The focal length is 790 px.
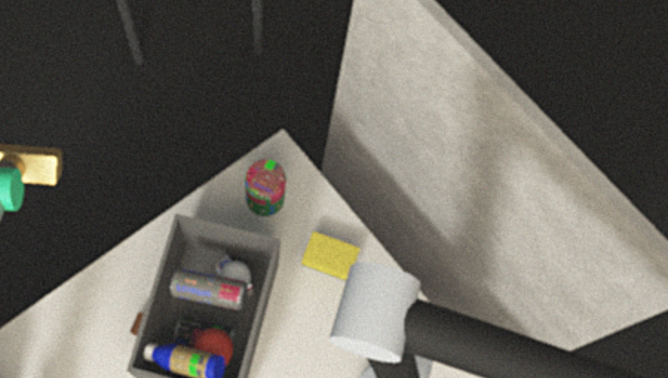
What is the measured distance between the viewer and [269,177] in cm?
151.1

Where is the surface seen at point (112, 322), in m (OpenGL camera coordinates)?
(-0.438, -0.263, -1.509)

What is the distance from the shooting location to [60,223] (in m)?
2.286

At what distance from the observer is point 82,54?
8.173 feet

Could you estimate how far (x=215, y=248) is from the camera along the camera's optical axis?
1.551 metres

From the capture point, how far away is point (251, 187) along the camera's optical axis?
1.500 metres

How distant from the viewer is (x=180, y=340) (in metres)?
1.437

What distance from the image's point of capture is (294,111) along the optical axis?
247.9 cm

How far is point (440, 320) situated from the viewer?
93.3 cm

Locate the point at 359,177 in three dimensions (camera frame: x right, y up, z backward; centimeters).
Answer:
(6.0, 2.9, -197.3)

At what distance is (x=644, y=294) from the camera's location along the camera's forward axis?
1259 millimetres
